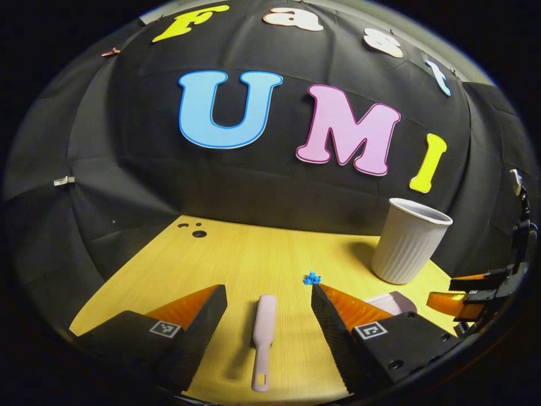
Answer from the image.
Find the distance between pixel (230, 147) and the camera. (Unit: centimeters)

52.6 centimeters

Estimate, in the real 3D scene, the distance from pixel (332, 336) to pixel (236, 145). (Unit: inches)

21.8 inches

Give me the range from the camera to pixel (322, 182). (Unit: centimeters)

57.5 centimeters

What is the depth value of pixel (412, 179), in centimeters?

53.4 centimeters

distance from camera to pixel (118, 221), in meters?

0.621 meters

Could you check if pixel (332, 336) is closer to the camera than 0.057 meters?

No

